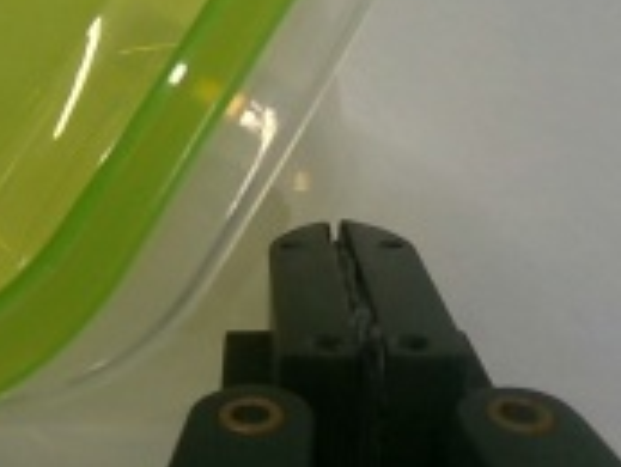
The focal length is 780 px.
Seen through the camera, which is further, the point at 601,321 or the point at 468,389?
the point at 601,321

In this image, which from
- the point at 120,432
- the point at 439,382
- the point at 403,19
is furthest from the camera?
the point at 403,19

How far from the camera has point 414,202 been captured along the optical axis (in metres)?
0.130

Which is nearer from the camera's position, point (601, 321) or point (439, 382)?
point (439, 382)

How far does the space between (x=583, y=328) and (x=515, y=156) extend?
1.18 inches

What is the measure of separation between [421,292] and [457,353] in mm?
13

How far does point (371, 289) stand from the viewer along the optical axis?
9.0cm

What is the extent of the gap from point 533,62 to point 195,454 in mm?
97

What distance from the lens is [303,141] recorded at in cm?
12.6

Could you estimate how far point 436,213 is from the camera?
0.128 metres

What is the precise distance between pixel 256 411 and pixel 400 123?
76mm

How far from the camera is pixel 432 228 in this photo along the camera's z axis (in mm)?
128

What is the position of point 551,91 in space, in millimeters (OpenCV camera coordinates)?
(40, -24, 132)

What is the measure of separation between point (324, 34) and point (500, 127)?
0.034 m

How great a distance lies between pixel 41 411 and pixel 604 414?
0.083 metres

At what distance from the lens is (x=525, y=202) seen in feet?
0.412

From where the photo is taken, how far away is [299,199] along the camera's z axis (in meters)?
0.118

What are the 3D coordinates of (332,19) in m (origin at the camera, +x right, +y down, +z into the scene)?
(0.004, -0.037, 0.136)

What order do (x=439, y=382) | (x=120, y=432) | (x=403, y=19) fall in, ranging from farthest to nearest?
1. (x=403, y=19)
2. (x=120, y=432)
3. (x=439, y=382)

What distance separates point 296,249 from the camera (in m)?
0.100

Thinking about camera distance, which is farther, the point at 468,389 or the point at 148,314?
the point at 148,314

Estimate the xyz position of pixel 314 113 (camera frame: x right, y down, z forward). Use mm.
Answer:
(0, -19, 126)

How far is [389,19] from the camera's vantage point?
0.143 metres
